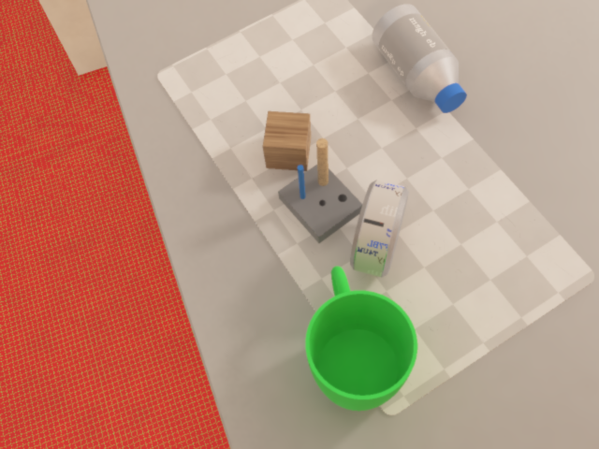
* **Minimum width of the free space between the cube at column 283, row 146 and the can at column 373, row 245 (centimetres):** 8
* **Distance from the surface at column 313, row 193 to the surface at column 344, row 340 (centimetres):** 15
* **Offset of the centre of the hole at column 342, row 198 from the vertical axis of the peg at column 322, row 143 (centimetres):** 3
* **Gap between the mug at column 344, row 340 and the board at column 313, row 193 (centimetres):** 5
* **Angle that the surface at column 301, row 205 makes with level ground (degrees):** 0
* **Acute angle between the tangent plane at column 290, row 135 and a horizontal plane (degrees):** 0
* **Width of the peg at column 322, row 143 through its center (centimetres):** 1
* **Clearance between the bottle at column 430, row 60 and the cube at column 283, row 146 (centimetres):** 11
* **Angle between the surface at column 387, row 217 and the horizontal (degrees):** 11
